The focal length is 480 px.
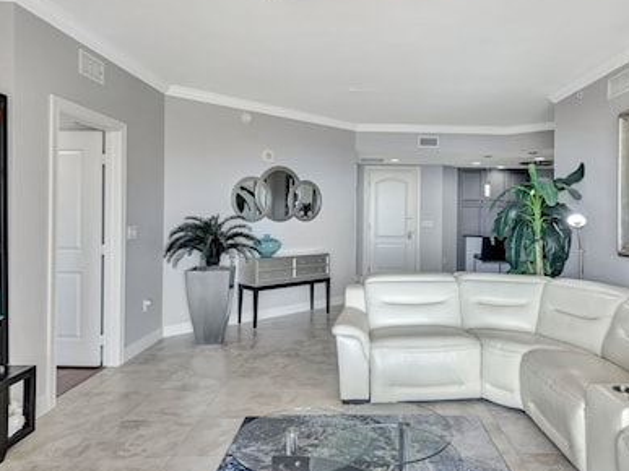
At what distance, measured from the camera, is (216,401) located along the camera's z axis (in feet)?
11.4

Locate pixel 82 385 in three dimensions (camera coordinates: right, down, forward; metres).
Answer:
(-1.69, 1.11, 3.86)

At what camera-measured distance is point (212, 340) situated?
490 centimetres

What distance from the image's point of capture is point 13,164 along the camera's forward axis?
3066 millimetres

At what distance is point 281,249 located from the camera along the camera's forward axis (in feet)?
19.9

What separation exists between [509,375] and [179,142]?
398cm

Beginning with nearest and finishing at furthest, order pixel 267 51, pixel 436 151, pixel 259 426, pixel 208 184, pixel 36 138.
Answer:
pixel 259 426 < pixel 36 138 < pixel 267 51 < pixel 208 184 < pixel 436 151

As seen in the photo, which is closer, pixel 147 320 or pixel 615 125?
pixel 615 125

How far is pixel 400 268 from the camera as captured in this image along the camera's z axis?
28.1 ft

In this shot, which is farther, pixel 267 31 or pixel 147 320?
pixel 147 320

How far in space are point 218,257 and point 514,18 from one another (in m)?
3.46

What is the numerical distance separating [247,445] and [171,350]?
2749 millimetres

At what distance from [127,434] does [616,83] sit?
4.22m

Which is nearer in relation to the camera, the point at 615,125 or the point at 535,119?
the point at 615,125

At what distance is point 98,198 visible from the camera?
4.25 metres

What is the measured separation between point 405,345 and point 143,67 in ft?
10.8

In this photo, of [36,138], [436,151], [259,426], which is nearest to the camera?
[259,426]

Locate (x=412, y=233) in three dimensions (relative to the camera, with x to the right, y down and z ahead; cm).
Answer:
(179, -5, 849)

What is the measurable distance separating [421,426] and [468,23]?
8.23 ft

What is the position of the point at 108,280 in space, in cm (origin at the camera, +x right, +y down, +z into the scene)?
(-168, 36, 426)

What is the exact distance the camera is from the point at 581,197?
4063 mm

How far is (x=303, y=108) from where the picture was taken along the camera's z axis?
584cm

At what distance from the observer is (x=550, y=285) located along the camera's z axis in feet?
11.4
